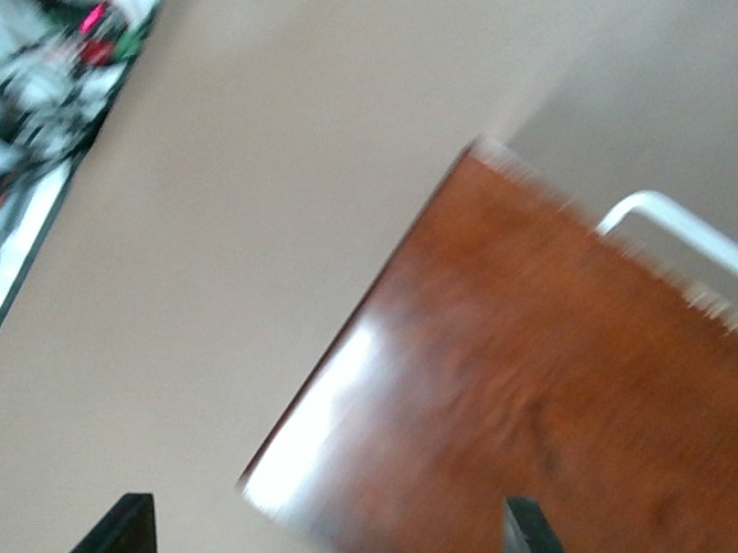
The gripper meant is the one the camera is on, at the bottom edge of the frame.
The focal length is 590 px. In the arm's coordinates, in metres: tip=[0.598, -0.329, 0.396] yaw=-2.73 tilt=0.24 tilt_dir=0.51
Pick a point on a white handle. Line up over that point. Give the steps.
White handle: at (654, 206)
Spot straight below the gripper: (425, 375)
Error right in the image ~ 0.167 m
Error up in the image ~ 0.104 m
Image right, in the arm's axes = (cos(yaw), sin(yaw)) = (cos(-2.73), sin(-2.73)) = (-0.916, -0.400)
Image up, in the arm's axes = (-sin(yaw), cos(yaw)) = (0.400, -0.916)
Move = error right * image right + error up * image up = 0.167 * (-0.916, -0.400) + 0.104 * (0.400, -0.916) = (-0.111, -0.162) m
Target = tip + move = (0.598, -0.329) + (-0.111, -0.162) = (0.487, -0.491) m
Distance to move = sqrt((-0.111)**2 + (-0.162)**2) = 0.196 m
Already lined up (within 0.02 m)? 0.196 >= 0.02, so no
